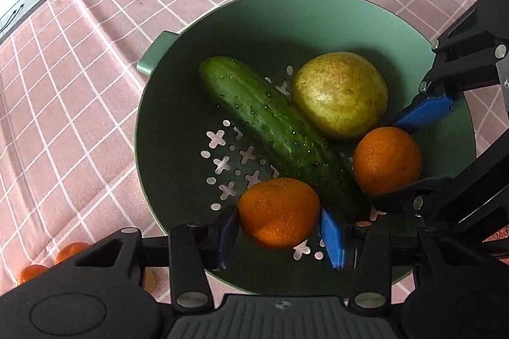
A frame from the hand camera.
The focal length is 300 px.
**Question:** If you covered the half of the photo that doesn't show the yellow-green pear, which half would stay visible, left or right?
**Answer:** right

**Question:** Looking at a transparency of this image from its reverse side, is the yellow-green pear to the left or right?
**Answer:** left

